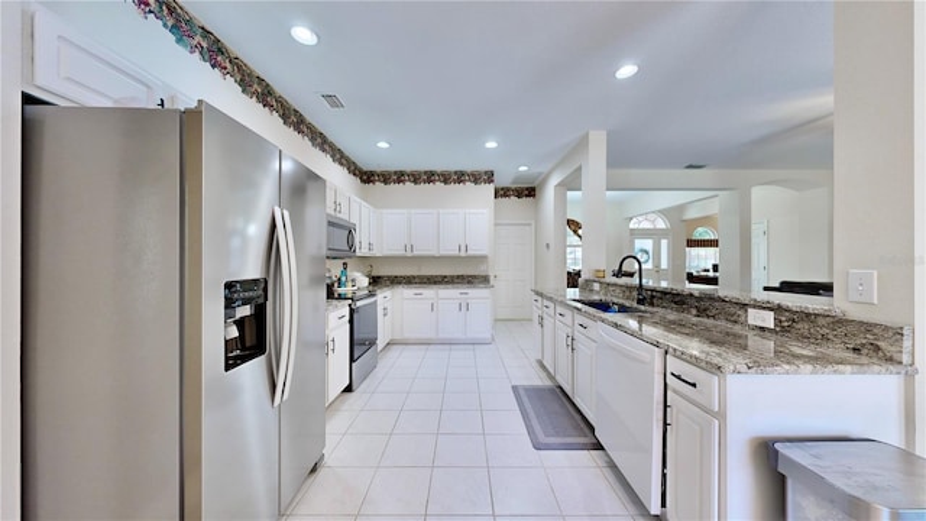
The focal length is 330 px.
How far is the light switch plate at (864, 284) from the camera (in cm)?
125.4
